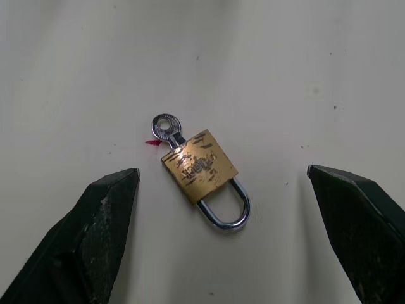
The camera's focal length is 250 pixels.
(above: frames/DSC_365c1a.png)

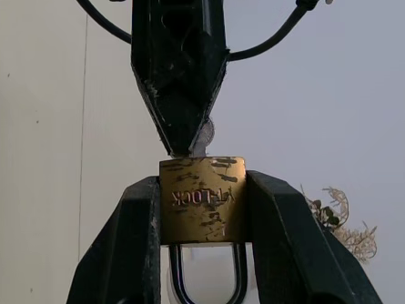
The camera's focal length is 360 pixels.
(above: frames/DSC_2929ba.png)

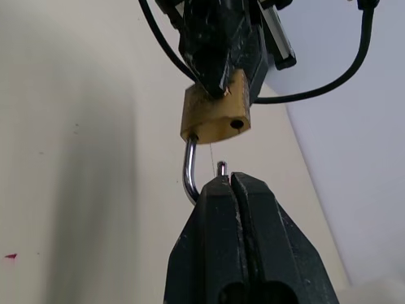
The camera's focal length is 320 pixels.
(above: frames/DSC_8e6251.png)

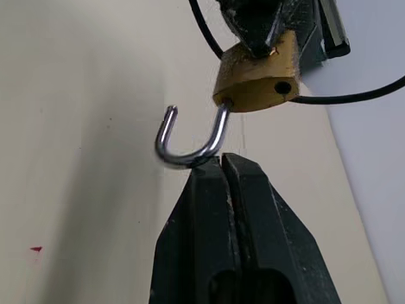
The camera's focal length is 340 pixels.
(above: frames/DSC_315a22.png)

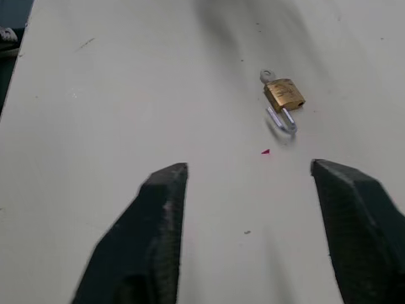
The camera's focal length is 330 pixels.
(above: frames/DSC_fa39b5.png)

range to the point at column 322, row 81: 256 millimetres.
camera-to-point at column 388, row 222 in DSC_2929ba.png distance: 653 millimetres.
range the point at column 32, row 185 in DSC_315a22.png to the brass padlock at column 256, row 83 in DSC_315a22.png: 163 millimetres.
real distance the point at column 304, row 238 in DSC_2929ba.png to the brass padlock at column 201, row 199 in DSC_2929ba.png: 32 millimetres.
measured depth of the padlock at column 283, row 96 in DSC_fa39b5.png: 226 millimetres.
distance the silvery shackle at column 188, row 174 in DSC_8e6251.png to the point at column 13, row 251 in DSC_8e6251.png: 138 millimetres.
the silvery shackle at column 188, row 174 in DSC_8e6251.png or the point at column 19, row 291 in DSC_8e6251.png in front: The silvery shackle at column 188, row 174 in DSC_8e6251.png.
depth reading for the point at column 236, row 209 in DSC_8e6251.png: 73 millimetres.
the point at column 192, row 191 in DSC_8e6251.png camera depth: 118 millimetres.
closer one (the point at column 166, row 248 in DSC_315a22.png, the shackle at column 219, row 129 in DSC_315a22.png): The point at column 166, row 248 in DSC_315a22.png.
